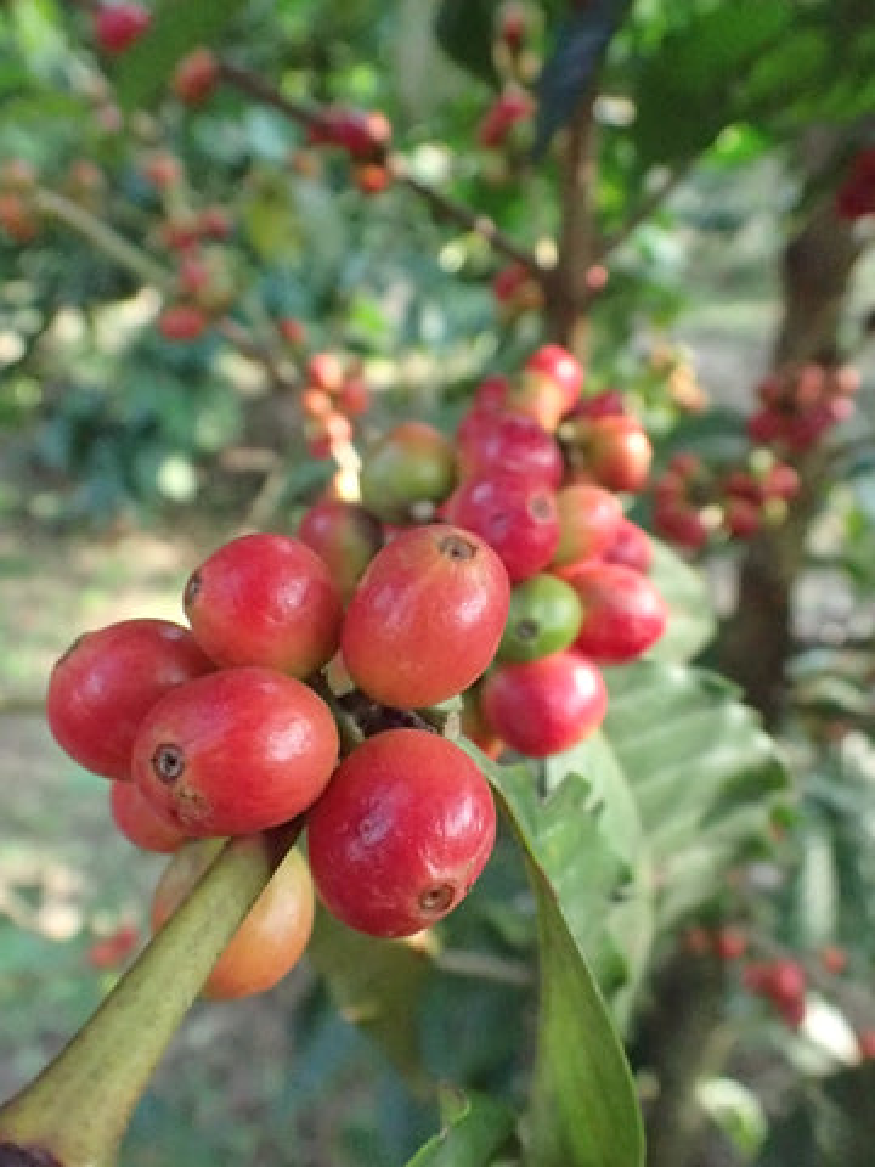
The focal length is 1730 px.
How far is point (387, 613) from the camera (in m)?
0.13
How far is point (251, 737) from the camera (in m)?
0.12
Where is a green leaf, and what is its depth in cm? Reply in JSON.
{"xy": [691, 774], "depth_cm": 21.2}
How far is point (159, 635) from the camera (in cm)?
13.9
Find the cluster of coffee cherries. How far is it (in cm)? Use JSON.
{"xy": [300, 725], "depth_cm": 12.8}
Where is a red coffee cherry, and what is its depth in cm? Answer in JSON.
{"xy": [399, 832], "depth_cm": 12.6}
